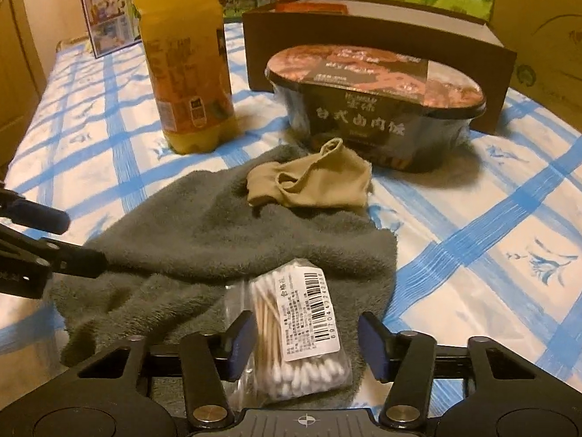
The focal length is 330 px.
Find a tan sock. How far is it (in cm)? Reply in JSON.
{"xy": [334, 176], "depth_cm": 25.3}
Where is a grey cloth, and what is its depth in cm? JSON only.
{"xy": [195, 238], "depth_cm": 24.5}
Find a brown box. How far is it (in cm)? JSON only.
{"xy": [459, 41], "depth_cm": 28.7}
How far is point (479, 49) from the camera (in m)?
0.284
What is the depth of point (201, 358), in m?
0.080
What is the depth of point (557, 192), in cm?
28.1
